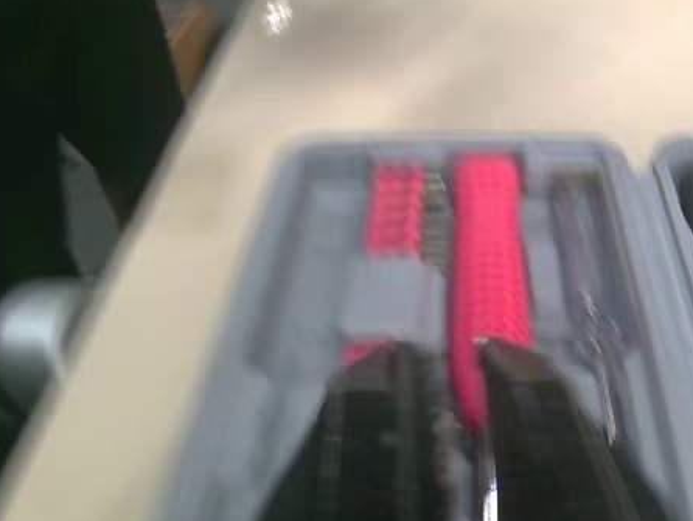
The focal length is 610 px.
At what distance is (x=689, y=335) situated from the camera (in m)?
0.147

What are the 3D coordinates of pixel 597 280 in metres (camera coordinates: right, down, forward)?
(0.074, 0.006, 0.173)

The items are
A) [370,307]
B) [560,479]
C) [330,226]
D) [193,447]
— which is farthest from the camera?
[330,226]

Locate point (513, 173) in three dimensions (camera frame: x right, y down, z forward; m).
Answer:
(0.056, -0.029, 0.201)

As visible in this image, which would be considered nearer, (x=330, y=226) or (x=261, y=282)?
(x=261, y=282)

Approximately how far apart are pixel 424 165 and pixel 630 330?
0.087 metres

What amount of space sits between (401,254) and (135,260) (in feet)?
0.354

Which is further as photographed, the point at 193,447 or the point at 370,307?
the point at 370,307

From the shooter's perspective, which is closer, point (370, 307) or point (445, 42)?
point (370, 307)

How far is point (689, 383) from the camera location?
0.452 ft

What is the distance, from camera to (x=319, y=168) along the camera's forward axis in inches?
8.22

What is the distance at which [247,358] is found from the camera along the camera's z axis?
6.16 inches

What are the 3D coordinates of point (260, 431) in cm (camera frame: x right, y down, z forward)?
(-2.1, 4.1, 14.6)

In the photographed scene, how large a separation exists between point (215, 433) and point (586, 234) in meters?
0.125

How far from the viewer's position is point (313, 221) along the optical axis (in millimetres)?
203

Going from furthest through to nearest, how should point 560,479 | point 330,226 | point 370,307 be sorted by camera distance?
point 330,226, point 370,307, point 560,479

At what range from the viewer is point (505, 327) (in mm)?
157

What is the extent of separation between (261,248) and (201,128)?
137 millimetres

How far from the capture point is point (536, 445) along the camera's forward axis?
2.54 inches

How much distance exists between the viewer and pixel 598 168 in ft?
0.647

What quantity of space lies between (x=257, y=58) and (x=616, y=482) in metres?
0.314

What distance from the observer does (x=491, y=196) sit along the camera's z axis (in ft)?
0.628
